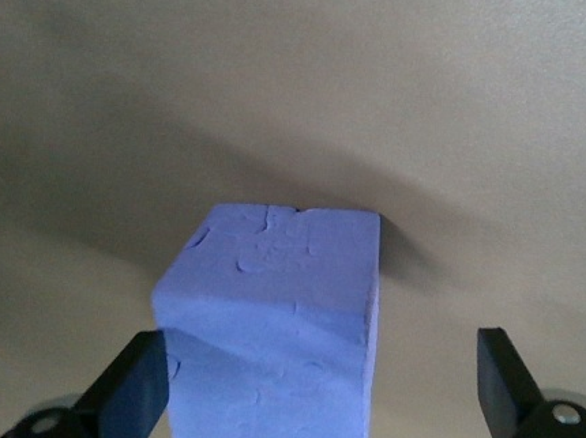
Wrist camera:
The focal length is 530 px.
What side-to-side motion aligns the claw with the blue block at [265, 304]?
left by 0.5in
